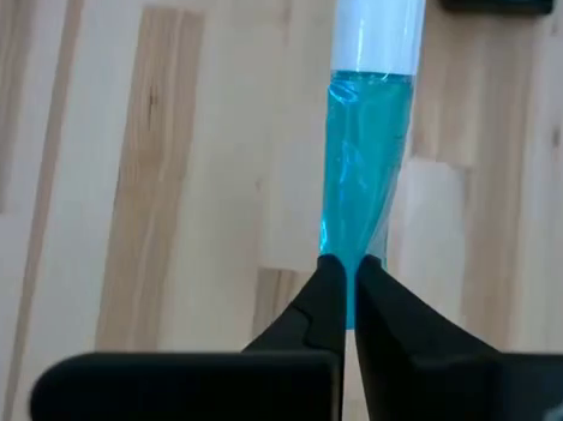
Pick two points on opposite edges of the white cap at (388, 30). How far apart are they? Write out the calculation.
Real span ≈ 2.2 cm
Edge pixels: (334, 27), (421, 33)
Apparent span = √((421 − 334)² + (33 − 27)²) = 87 px
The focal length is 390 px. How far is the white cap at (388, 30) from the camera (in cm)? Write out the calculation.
Depth = focal length × real span ÷ apparent span = 390 × 2.2 ÷ 87 = 9.9 cm
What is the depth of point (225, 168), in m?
0.239
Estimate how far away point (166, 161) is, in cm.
23.5
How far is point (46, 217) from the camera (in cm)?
22.7
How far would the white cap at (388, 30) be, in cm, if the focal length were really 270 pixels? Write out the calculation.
Depth = focal length × real span ÷ apparent span = 270 × 2.2 ÷ 87 = 6.8 cm
